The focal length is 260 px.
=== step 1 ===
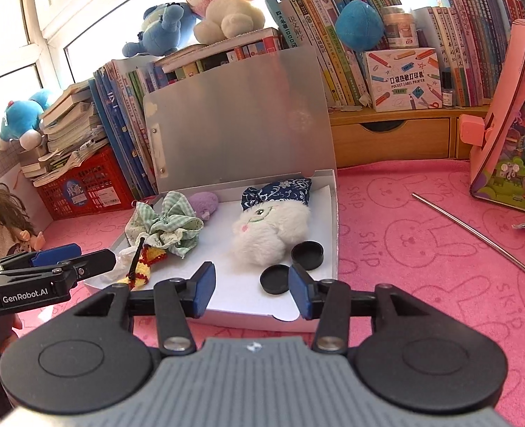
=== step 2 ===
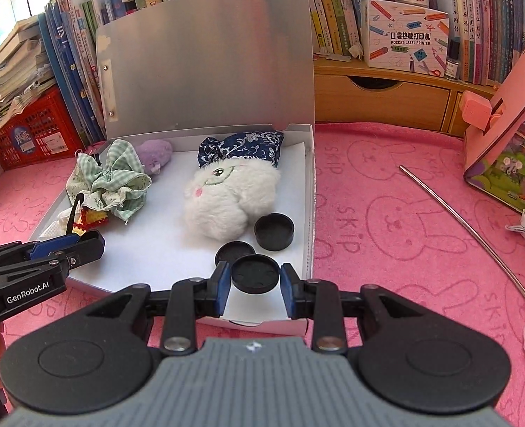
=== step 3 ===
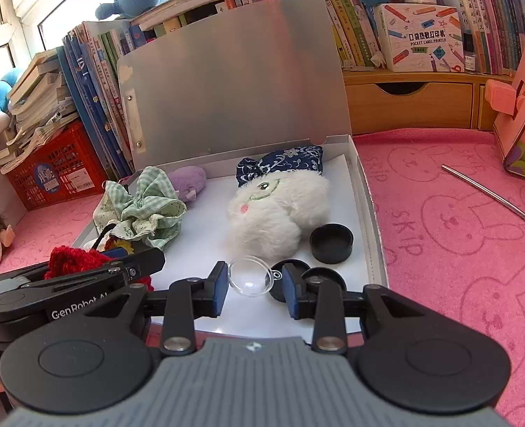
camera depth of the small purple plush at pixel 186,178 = 29 centimetres
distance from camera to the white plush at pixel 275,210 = 20 centimetres
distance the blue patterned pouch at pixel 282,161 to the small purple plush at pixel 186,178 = 11 centimetres
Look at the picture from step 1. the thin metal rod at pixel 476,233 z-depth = 22 centimetres
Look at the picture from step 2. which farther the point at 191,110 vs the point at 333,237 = the point at 191,110
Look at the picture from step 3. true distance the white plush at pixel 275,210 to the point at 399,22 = 29 centimetres
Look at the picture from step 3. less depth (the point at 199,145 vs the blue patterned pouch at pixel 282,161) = the blue patterned pouch at pixel 282,161
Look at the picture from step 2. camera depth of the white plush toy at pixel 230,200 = 22 centimetres
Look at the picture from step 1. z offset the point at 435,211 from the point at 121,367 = 23 centimetres
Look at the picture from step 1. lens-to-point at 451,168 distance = 33 centimetres
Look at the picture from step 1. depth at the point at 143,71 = 39 centimetres
